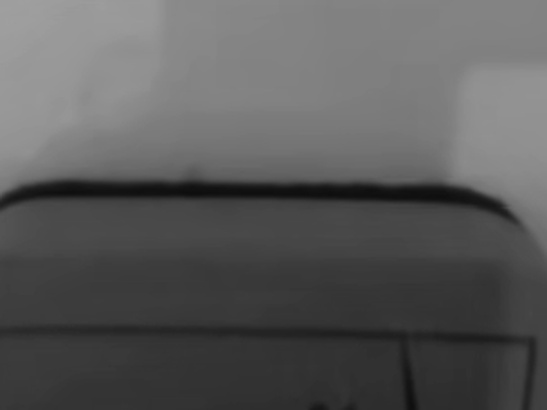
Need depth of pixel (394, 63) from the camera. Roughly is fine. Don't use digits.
One hundred ten millimetres.

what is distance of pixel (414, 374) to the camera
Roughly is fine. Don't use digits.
Ninety-one millimetres.

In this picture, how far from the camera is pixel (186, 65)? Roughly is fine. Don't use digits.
One hundred eight millimetres.

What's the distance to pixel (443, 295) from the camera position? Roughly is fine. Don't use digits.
Ninety millimetres.

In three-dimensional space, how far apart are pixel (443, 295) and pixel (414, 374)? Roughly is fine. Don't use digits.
Seven millimetres.

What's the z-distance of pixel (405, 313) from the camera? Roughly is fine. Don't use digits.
Ninety millimetres.

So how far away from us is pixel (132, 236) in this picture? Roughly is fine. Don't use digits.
Ninety-one millimetres.

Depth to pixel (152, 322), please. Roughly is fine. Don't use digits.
Eighty-nine millimetres.

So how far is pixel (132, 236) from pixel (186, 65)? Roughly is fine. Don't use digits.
Twenty-four millimetres.

